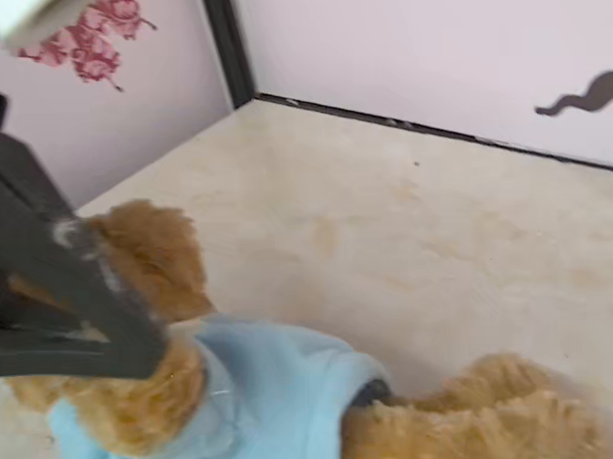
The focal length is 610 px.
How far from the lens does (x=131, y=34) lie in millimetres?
810

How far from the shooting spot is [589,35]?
56.2 centimetres

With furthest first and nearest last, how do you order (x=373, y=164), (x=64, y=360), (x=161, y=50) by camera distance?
(x=161, y=50), (x=373, y=164), (x=64, y=360)

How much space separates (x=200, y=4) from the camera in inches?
34.14

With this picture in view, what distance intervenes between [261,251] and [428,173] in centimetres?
18.7

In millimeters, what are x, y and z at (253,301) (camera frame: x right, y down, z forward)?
(-45, 57, 528)

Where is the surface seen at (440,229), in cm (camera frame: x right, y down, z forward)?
(12.0, -0.1, 54.8)

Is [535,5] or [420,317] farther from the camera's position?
[535,5]

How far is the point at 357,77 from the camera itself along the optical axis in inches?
30.66

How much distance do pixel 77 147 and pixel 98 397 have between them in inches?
25.21

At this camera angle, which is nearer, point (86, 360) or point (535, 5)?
point (86, 360)

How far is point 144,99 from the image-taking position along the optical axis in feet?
2.756

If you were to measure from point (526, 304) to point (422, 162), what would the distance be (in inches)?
9.03

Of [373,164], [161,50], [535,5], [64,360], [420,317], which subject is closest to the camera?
[64,360]

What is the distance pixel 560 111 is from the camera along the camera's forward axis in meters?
0.612

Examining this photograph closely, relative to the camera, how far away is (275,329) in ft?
0.897

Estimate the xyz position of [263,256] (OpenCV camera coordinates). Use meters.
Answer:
(-0.040, 0.023, 0.579)

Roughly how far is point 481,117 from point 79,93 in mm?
490

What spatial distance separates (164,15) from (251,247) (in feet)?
1.303

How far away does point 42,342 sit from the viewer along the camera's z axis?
0.198m

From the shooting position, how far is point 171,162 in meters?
0.779

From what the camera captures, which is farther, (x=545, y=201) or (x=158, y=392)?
(x=545, y=201)

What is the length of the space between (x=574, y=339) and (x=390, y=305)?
0.449 feet
